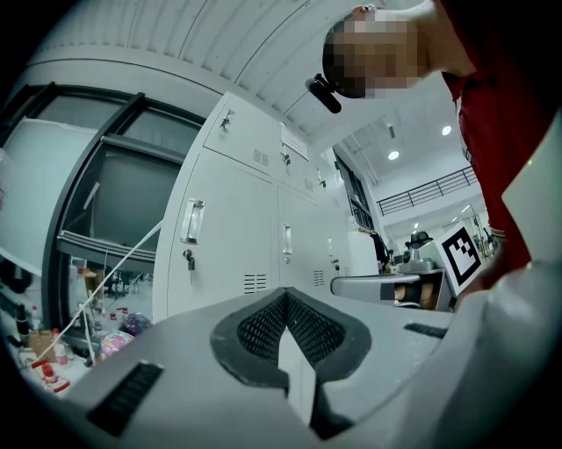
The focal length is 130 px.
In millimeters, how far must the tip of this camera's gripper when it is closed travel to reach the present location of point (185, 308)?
264

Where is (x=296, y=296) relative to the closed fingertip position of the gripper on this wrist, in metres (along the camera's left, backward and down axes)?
(-0.003, 0.017, 0.003)

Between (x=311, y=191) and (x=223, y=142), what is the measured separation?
17.99 inches

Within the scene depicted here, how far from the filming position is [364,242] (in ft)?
2.952

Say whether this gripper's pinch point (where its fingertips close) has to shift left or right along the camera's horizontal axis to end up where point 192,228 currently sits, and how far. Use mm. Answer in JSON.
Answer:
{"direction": "left", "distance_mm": 213}

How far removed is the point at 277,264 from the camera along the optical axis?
400 millimetres

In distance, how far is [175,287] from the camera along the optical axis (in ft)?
0.697

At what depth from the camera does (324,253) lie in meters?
0.589

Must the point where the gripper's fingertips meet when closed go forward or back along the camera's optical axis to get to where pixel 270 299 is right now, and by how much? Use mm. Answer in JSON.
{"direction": "back", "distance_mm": 21}

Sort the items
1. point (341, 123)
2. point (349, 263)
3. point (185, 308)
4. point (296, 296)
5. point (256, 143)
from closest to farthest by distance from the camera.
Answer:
point (296, 296) → point (185, 308) → point (256, 143) → point (349, 263) → point (341, 123)

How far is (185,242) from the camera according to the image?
0.830 ft

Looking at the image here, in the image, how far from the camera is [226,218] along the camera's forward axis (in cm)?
33.4

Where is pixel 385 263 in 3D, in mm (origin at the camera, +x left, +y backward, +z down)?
(-1997, -2144, 791)

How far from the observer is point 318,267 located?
1.741 feet

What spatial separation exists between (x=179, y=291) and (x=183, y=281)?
2.4 cm

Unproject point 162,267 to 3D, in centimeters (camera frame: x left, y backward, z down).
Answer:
(24.3, -20.6, 9.1)

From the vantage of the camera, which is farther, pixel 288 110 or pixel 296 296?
pixel 288 110

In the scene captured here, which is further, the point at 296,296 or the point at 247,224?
the point at 247,224

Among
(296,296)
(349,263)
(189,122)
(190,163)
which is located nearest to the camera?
(296,296)

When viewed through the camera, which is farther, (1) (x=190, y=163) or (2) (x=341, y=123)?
(2) (x=341, y=123)

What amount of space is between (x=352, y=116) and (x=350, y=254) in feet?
5.412

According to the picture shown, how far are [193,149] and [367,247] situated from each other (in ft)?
3.850

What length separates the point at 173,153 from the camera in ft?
2.781

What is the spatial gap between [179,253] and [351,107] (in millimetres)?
2005

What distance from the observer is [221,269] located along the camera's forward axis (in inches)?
11.41

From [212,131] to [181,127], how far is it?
1.323 m

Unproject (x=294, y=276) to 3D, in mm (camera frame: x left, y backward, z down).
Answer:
(-42, -432, 184)
